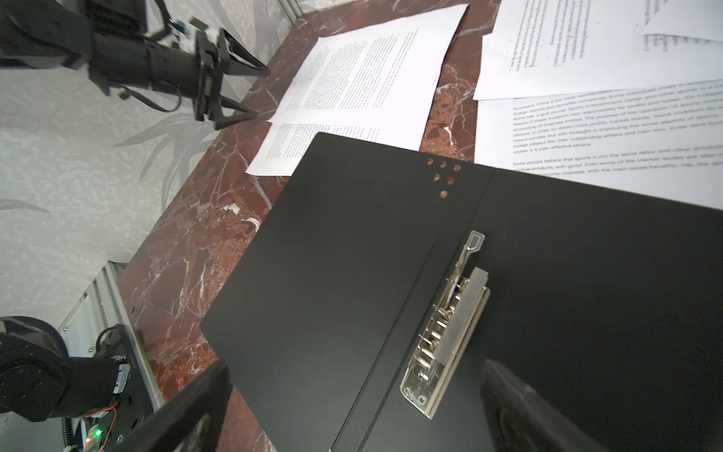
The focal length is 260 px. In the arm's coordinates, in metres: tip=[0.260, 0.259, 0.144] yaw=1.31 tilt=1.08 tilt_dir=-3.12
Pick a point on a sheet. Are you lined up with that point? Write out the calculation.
Sheet: pixel (633, 140)
Spot straight below the gripper: (429, 382)
Gap right in the image ≈ 0.182 m
Gap up in the image ≈ 0.148 m
Image right, in the arm's axes = (cos(yaw), sin(yaw)) = (cos(1.31), sin(1.31)) = (0.258, 0.966)
Image up, in the arm's axes = (-sin(yaw), cos(yaw)) = (-0.966, 0.258)
Move = gap right * image right + gap up * image up = 0.182 * (0.258, 0.966) + 0.148 * (-0.966, 0.258) = (-0.096, 0.214) m
New position = tip + move = (0.260, 0.259) + (-0.096, 0.214) = (0.164, 0.473) m
Length of the move = sqrt((-0.096)^2 + 0.214^2) = 0.235 m
Lined up (within 0.02 m)? 0.235 >= 0.02, so no
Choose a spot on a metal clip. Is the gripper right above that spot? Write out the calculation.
Metal clip: pixel (458, 308)
Spot straight below the gripper: (429, 382)
Gap right in the image ≈ 0.032 m
Gap up in the image ≈ 0.042 m
Image right, in the arm's axes = (cos(yaw), sin(yaw)) = (cos(1.31), sin(1.31)) = (0.258, 0.966)
Image up, in the arm's axes = (-sin(yaw), cos(yaw)) = (-0.966, 0.258)
Move = gap right * image right + gap up * image up = 0.032 * (0.258, 0.966) + 0.042 * (-0.966, 0.258) = (-0.032, 0.042) m
New position = tip + move = (0.260, 0.259) + (-0.032, 0.042) = (0.228, 0.301) m
Length of the move = sqrt((-0.032)^2 + 0.042^2) = 0.053 m
Lined up (within 0.02 m)? 0.053 >= 0.02, so no
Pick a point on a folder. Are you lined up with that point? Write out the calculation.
Folder: pixel (563, 280)
Spot straight below the gripper: (429, 382)
Gap right in the image ≈ 0.104 m
Gap up in the image ≈ 0.057 m
Image right, in the arm's axes = (cos(yaw), sin(yaw)) = (cos(1.31), sin(1.31)) = (0.258, 0.966)
Image up, in the arm's axes = (-sin(yaw), cos(yaw)) = (-0.966, 0.258)
Move = gap right * image right + gap up * image up = 0.104 * (0.258, 0.966) + 0.057 * (-0.966, 0.258) = (-0.028, 0.115) m
New position = tip + move = (0.260, 0.259) + (-0.028, 0.115) = (0.232, 0.374) m
Length of the move = sqrt((-0.028)^2 + 0.115^2) = 0.118 m
Lined up (within 0.02 m)? 0.118 >= 0.02, so no
